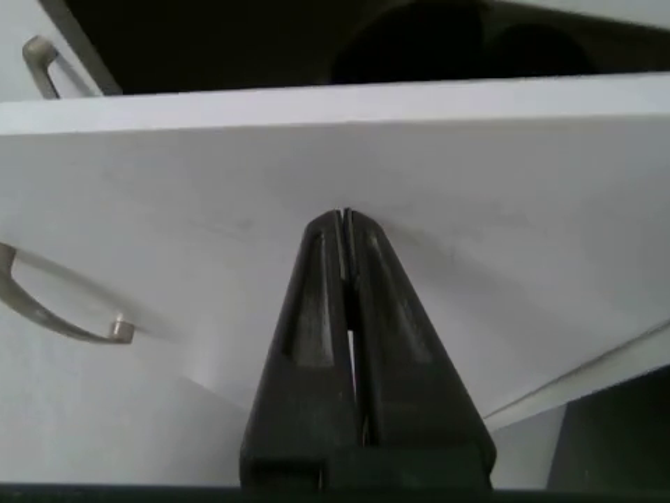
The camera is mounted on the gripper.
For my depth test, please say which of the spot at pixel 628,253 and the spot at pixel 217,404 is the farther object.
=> That would be the spot at pixel 217,404.
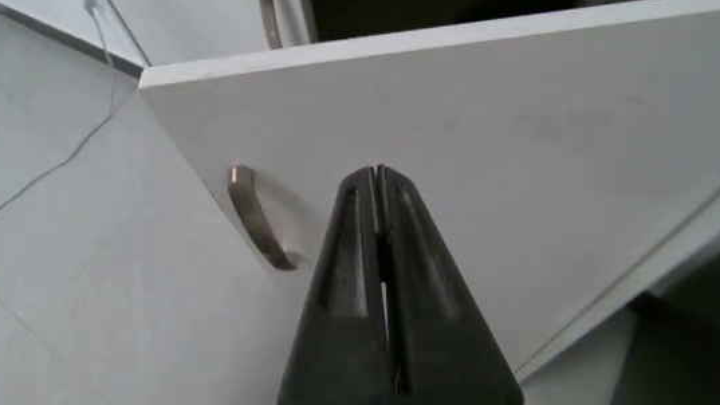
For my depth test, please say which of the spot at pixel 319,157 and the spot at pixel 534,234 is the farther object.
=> That would be the spot at pixel 534,234.
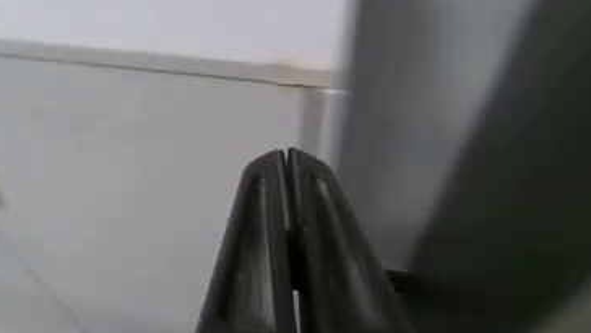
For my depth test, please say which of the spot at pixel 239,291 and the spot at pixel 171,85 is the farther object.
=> That would be the spot at pixel 171,85.
